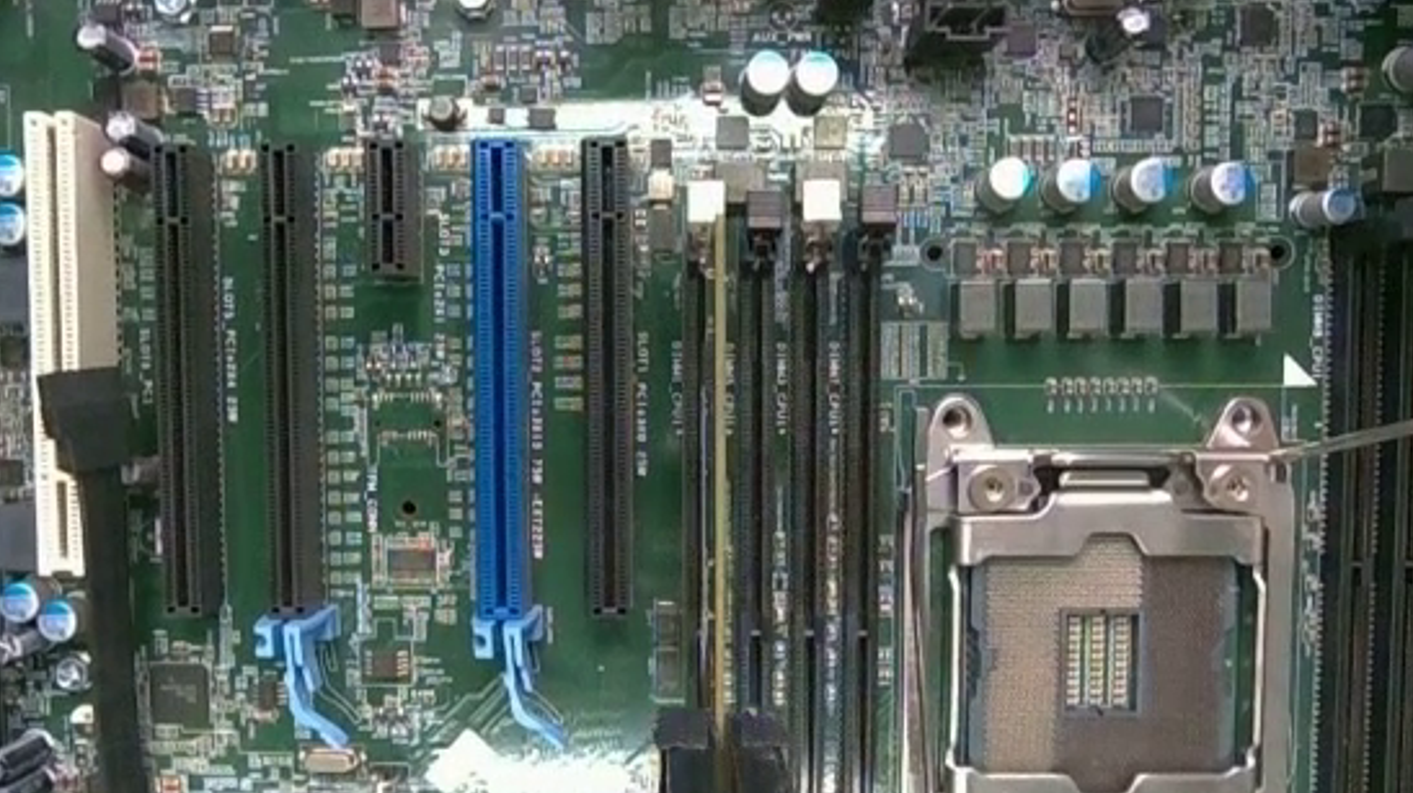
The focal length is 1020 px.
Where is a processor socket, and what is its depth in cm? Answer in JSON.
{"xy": [1106, 665], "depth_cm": 19.9}
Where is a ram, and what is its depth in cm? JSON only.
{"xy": [714, 473], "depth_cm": 19.4}
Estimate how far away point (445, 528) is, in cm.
20.1
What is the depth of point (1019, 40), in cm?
19.4
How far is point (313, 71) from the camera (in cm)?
19.7
